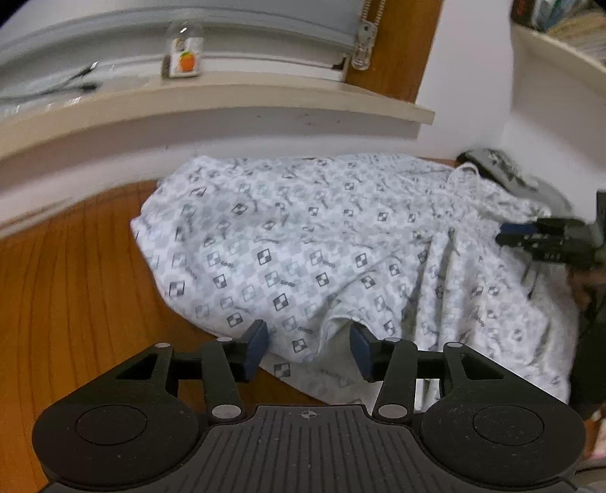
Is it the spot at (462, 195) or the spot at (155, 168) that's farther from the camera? The spot at (462, 195)
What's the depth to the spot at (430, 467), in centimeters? About 4.1 cm
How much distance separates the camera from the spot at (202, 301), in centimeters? About 16.5 cm
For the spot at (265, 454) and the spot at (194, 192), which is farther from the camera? The spot at (194, 192)
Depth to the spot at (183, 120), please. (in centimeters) About 26.5 cm
